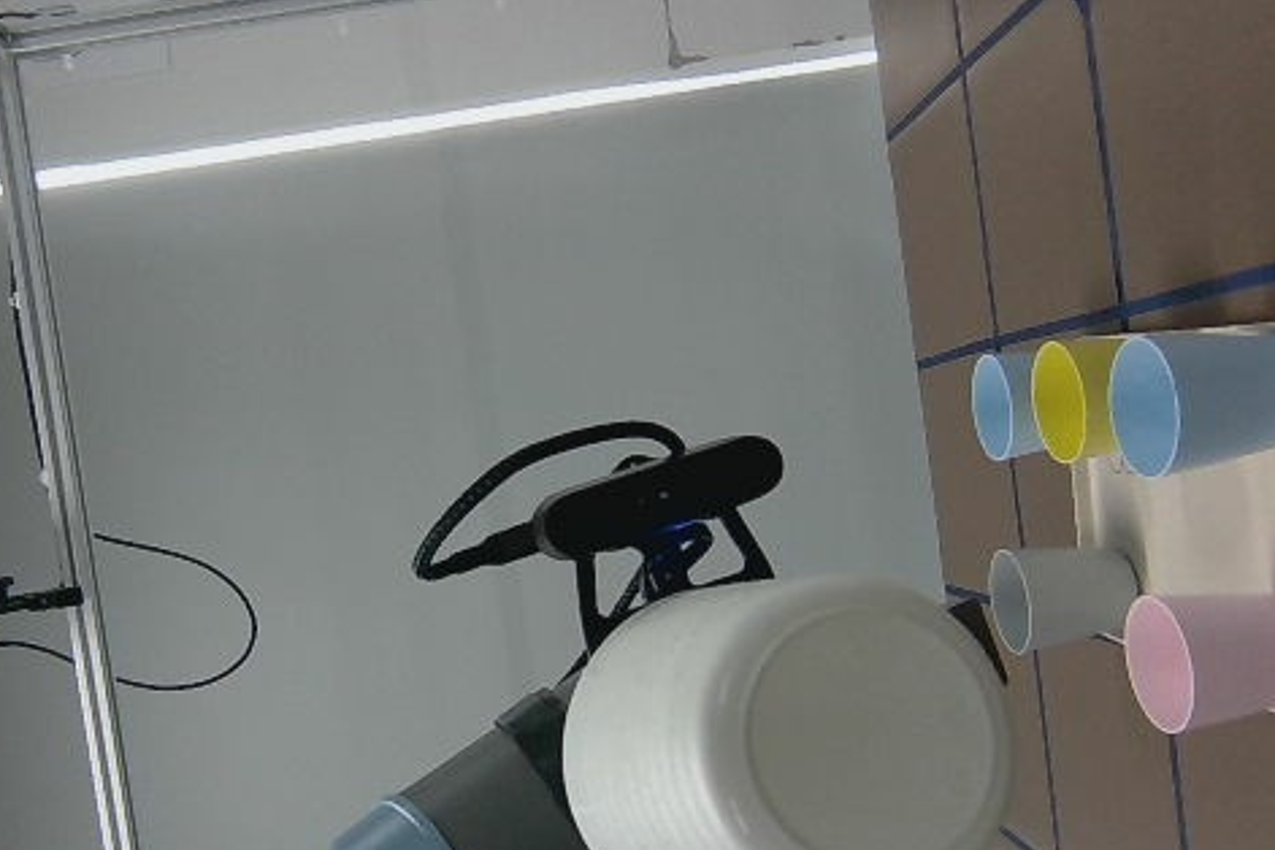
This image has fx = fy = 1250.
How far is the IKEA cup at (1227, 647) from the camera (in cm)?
66.6
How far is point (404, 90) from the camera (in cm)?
222.9
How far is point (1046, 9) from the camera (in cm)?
90.5
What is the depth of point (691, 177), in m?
2.219
